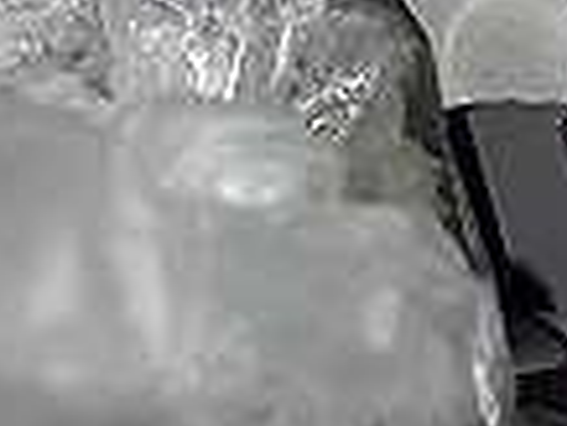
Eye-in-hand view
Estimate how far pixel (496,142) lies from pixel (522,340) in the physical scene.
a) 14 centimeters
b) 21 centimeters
b) 21 centimeters
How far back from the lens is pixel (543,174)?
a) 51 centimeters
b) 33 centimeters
a) 51 centimeters
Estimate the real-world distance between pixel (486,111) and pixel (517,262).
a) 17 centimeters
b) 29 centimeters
a) 17 centimeters
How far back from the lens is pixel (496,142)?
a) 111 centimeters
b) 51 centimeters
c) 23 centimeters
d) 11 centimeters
b) 51 centimeters
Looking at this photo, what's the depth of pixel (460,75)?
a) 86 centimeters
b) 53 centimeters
a) 86 centimeters
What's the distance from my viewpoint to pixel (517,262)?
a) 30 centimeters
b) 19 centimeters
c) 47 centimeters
c) 47 centimeters
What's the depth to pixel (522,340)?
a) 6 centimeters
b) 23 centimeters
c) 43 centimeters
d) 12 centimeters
c) 43 centimeters
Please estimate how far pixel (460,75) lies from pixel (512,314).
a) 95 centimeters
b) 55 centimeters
b) 55 centimeters
